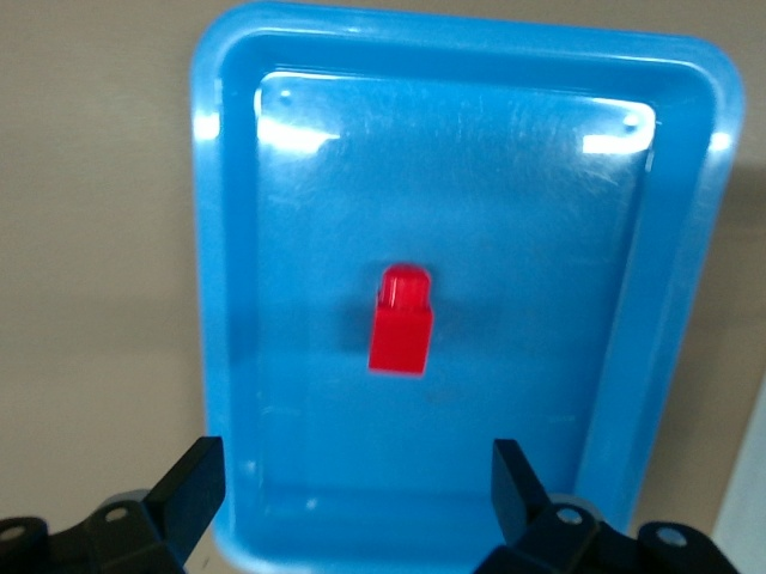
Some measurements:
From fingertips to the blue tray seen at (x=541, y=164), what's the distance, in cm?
18.6

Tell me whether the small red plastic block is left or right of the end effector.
right

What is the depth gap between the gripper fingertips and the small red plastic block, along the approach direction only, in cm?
8.5

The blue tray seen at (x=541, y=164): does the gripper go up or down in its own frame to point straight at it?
up

